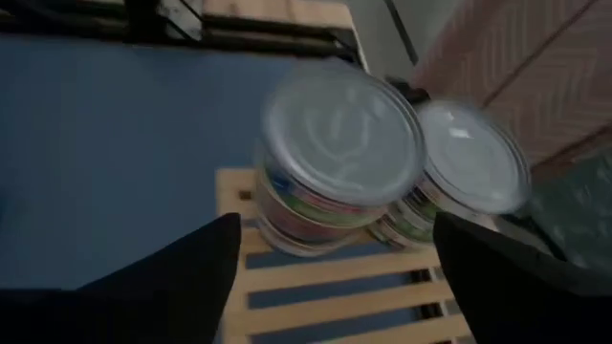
**If the silver lid at pixel (342,135) shifted slightly left in the frame, would the horizontal distance between the silver lid at pixel (342,135) and the shiny lid at pixel (476,167) shrink?**
No

**Would the silver lid at pixel (342,135) have to shift left in the image to move horizontally toward the shiny lid at pixel (476,167)?**
No

